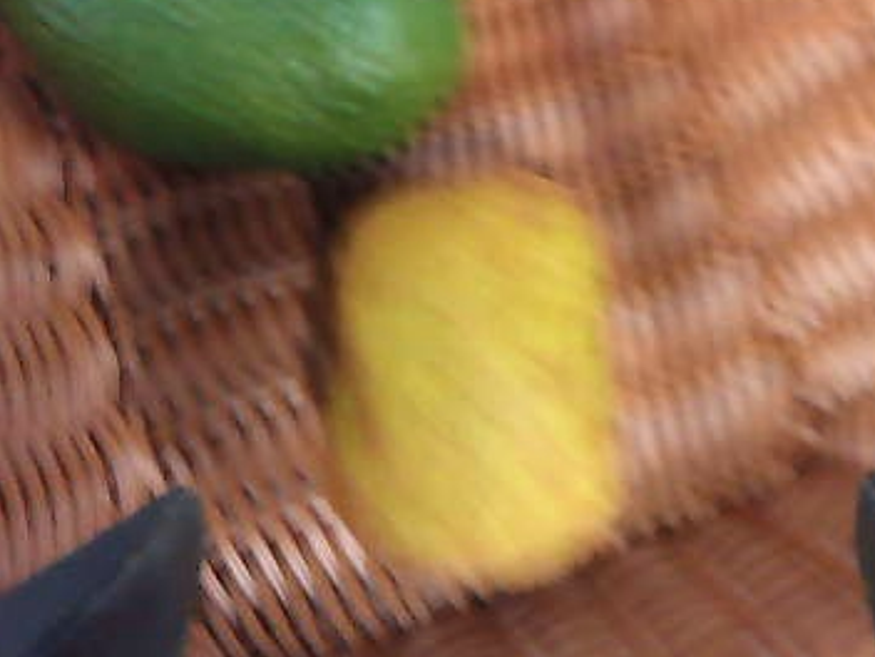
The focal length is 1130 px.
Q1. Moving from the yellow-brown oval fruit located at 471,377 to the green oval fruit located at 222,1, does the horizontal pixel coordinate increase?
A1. No

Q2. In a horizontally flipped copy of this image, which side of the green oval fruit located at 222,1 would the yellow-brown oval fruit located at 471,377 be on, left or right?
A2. Left

